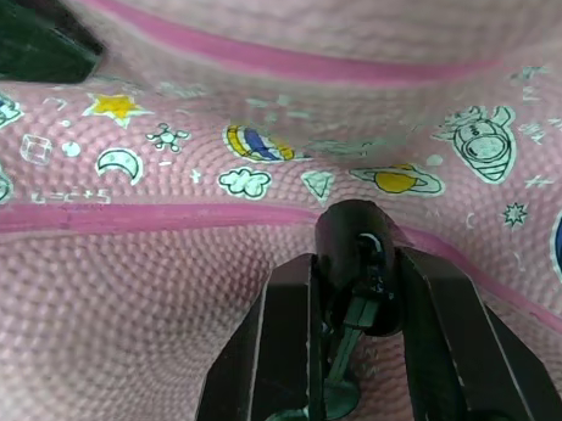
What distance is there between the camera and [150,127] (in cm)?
9.1

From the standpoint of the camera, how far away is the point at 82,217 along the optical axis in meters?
0.084

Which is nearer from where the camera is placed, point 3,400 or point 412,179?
point 3,400

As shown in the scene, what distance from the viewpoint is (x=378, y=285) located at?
0.271 feet

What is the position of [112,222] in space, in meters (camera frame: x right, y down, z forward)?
(-0.030, 0.002, 0.087)

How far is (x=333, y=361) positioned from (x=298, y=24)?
6.1 centimetres

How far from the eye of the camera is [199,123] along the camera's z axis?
9.5 centimetres

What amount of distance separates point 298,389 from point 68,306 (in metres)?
0.039

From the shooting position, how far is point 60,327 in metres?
0.074

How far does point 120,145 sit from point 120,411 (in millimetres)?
47

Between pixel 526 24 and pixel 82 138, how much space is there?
0.238 ft

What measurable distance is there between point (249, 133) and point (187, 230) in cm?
2.3

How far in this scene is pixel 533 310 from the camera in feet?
0.286

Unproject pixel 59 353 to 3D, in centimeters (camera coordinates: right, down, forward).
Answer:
(-3.4, 2.2, 7.3)

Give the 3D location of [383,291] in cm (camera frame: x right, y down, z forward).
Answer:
(1.8, 1.4, 8.3)

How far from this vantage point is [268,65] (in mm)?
61

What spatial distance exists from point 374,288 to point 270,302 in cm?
2.0

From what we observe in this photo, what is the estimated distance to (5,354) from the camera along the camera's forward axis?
7.0 cm

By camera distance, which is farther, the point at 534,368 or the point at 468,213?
the point at 468,213

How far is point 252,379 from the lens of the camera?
0.061 metres
